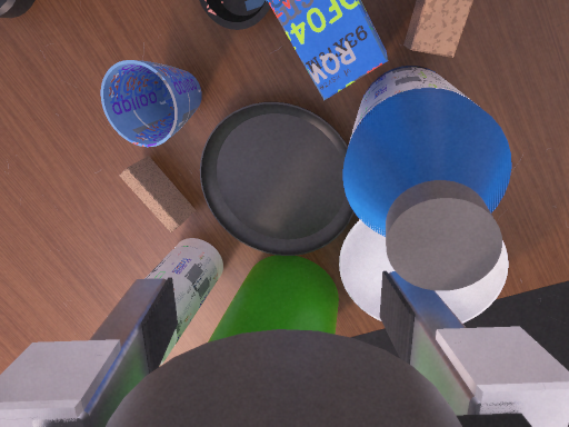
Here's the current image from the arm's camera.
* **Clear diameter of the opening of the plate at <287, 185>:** 13 cm
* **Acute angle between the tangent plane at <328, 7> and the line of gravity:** 90 degrees
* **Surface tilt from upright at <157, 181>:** 0 degrees
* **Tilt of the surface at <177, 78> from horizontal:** 80 degrees
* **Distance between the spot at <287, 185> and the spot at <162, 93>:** 13 cm
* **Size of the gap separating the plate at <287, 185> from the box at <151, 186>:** 2 cm
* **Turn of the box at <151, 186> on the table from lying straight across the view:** 51 degrees
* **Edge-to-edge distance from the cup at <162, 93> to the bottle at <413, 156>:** 11 cm
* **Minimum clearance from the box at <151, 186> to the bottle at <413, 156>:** 17 cm
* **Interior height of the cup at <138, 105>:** 6 cm
